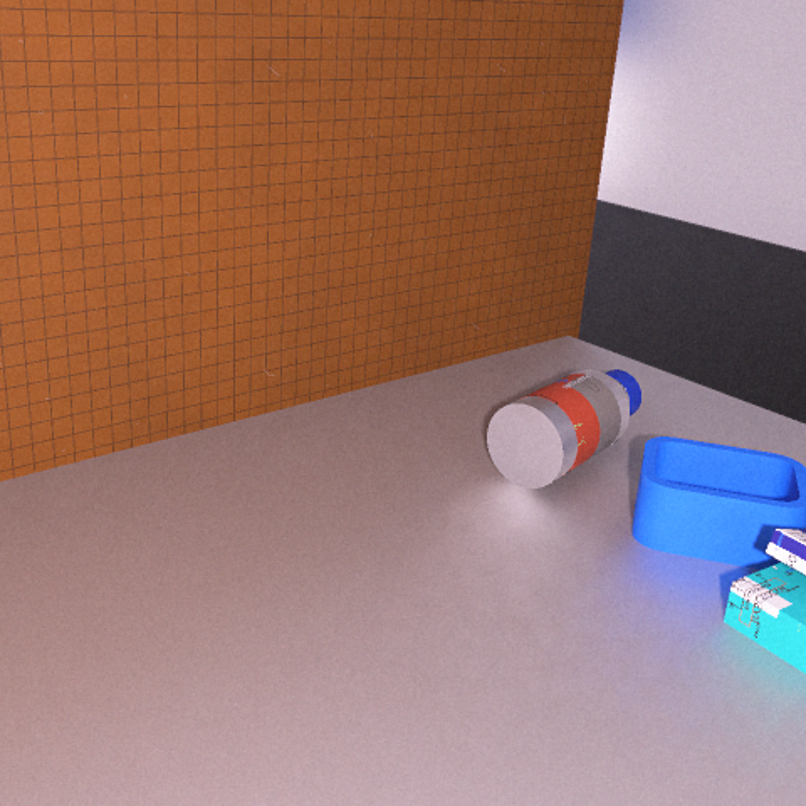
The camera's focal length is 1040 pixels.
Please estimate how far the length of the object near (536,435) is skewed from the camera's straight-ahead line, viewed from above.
37°.
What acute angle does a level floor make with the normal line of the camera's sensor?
23°.
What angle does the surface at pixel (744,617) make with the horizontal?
90°.
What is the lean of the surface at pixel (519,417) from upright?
0°.
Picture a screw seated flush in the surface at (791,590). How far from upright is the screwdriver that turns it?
0°.
